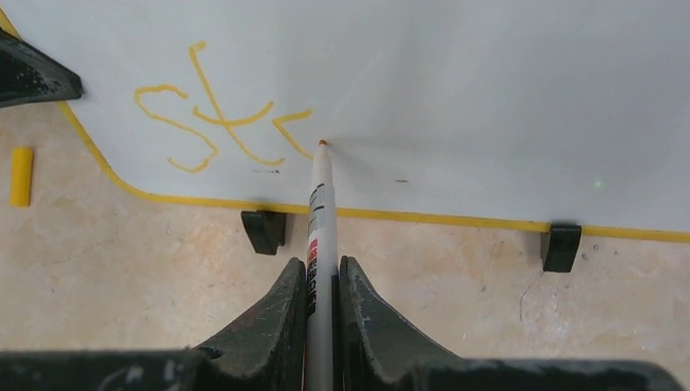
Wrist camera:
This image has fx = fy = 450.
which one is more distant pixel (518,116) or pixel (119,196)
pixel (119,196)
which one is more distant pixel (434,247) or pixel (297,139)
pixel (434,247)
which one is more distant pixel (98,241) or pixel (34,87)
pixel (98,241)
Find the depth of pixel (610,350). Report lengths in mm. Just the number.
226
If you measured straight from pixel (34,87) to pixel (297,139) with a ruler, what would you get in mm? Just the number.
127
